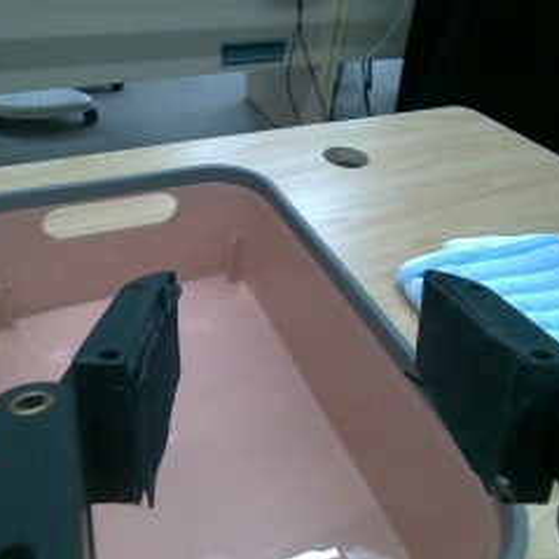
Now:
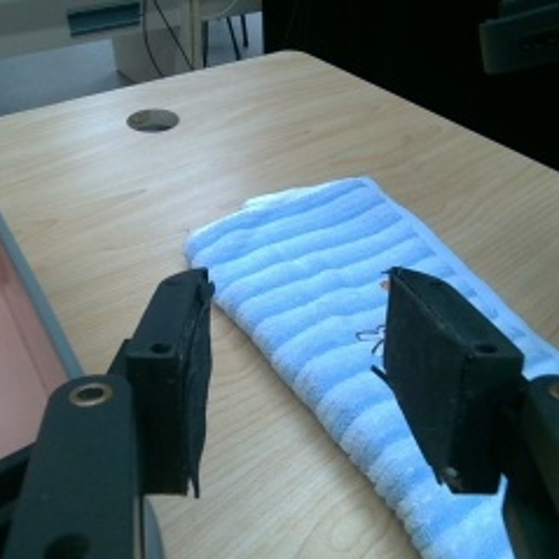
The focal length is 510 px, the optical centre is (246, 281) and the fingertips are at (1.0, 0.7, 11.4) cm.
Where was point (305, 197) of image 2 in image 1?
[505, 245]
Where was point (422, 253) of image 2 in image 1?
out of view
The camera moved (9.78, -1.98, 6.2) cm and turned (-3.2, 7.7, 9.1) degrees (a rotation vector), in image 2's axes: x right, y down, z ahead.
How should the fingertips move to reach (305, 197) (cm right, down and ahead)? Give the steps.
In image 1: (505, 245)
Lens distortion: small
Without the rotation = (505, 245) rotated by (3.2, -7.7, -9.1) degrees = (415, 186)
Disparity in x = 415 - 305 = 110 px
Pixels from centre = 415 - 246 = 169 px
Depth = (focal length * move right - pixels from centre * move ahead) / disparity = (510 * 9.78 - 169 * 6.2) / 110 = (4987.8 - 1047.8) / 110 = 3940 / 110 = 35.8 cm
Right of the camera = (x - centre x) * depth / focal length = (305 - 246) * 35.8 / 510 = 4.1 cm
Down from the camera = (y - centre y) * depth / focal length = (197 - 281) * 35.8 / 510 = -5.9 cm
Offset = (right, down, depth) - fingertips = (4.1, -5.9, 35.8) - (1.0, 0.7, 11.4) = (3.1, -6.6, 24.4) cm
Between the fingers? no
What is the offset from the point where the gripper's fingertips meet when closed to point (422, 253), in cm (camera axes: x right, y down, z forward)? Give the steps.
In image 1: out of view, so can't triangulate
Depth by eye ≈ 32.1 cm
Right of the camera = (x - centre x) * depth / focal length = (422 - 246) * 32.1 / 510 = 11.1 cm
Down from the camera = (y - centre y) * depth / focal length = (253 - 281) * 32.1 / 510 = -1.8 cm
Offset = (right, down, depth) - fingertips = (11.1, -1.8, 32.1) - (1.0, 0.7, 11.4) = (10.1, -2.5, 20.7) cm
Between the fingers? no
